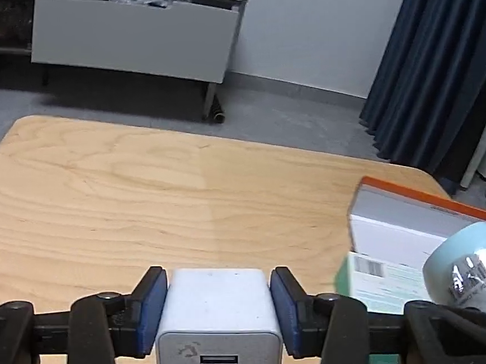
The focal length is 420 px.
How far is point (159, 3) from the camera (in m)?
1.100
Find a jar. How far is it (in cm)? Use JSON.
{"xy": [482, 272], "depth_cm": 13.7}
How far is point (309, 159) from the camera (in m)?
0.517
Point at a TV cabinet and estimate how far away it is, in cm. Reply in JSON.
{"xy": [133, 46], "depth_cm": 113.2}
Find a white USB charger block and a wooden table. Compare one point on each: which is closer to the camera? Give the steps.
White USB charger block: at (219, 325), depth ≈ 10.8 cm
Wooden table: at (165, 202), depth ≈ 38.3 cm
Compare the depths: 10.8 < 38.3
Closer to the camera: white USB charger block
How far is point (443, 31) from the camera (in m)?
1.219
